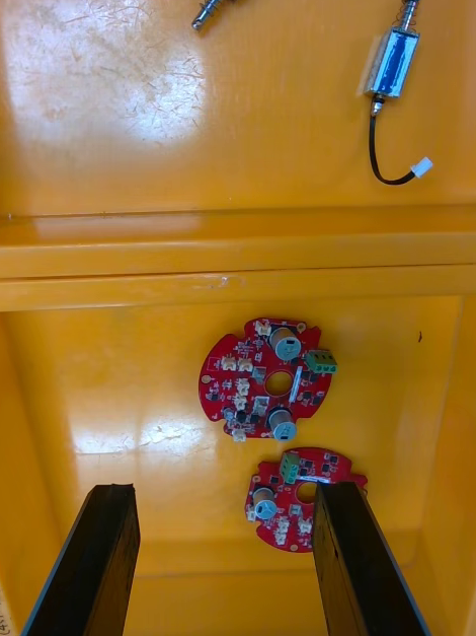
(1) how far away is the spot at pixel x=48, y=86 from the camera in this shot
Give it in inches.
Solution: 8.2
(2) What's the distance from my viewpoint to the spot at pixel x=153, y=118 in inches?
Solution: 8.5
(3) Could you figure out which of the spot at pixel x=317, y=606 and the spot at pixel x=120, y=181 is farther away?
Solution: spot at pixel x=317, y=606
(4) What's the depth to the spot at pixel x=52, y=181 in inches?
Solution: 8.9
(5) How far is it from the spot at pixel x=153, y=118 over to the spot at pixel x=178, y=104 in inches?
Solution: 0.6
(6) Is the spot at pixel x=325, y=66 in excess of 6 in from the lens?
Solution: yep
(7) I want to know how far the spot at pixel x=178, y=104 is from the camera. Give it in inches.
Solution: 8.4
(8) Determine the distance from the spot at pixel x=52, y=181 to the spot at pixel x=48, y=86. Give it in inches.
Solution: 1.9
